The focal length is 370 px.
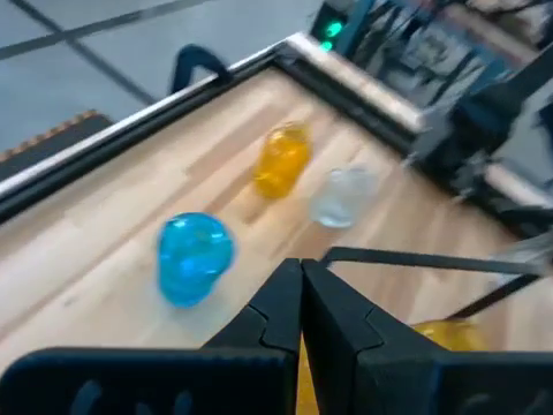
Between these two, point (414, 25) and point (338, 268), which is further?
point (414, 25)

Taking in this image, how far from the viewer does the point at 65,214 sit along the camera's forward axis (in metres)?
0.391

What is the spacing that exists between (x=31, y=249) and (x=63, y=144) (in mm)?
1305

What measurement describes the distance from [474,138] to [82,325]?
60.6 centimetres

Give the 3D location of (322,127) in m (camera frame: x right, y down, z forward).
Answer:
(0.079, -0.139, 0.651)

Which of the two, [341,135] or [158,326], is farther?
[341,135]

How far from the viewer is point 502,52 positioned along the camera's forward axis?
4.630 feet

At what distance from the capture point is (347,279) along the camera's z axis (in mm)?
470

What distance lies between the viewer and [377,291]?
47.5 centimetres

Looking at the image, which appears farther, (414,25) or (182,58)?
(414,25)

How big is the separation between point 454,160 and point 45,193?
1.975 feet

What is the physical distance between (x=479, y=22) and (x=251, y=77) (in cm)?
125.1

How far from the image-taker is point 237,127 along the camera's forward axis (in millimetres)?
573

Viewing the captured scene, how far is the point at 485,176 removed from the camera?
2.400 feet

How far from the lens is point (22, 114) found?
1.525m

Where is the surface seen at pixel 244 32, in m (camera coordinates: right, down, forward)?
(-0.223, -1.225, 2.614)

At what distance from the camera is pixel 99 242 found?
386mm

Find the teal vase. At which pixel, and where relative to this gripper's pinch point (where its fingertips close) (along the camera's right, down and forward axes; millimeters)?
(191, 256), offset (-81, 22, 210)
